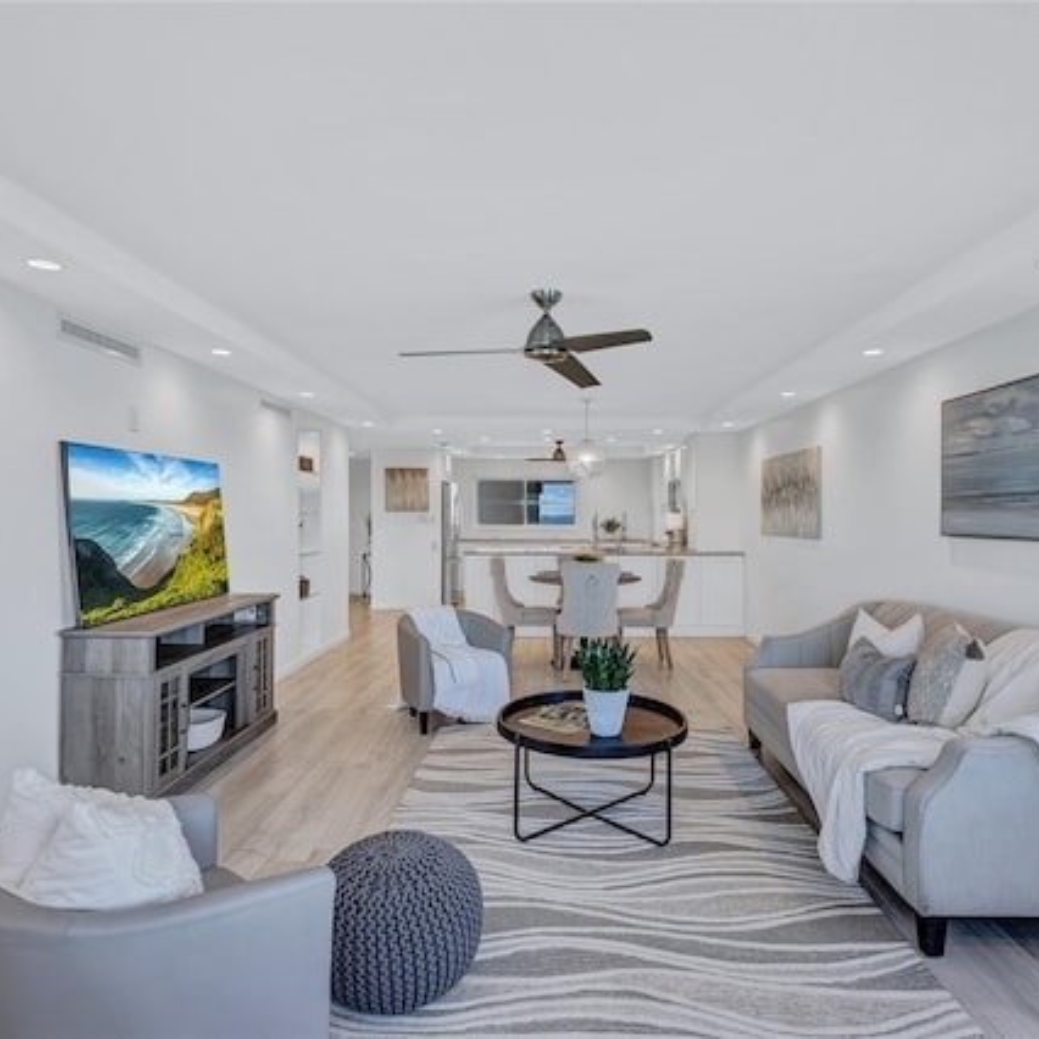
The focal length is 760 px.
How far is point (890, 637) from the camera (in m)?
3.75
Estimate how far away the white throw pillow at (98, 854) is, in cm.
154.4
